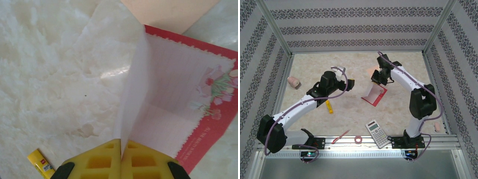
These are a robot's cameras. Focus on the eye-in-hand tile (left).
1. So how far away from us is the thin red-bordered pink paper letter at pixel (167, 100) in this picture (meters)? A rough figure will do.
approximately 0.18 m
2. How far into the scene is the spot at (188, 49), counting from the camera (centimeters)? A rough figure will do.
approximately 15 cm
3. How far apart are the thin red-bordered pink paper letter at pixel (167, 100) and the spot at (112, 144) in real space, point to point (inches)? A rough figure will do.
approximately 4 in
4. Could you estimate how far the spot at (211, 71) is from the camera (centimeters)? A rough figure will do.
approximately 15 cm
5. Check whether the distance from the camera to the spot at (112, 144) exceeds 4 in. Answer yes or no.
no
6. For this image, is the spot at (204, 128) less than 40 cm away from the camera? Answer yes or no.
yes
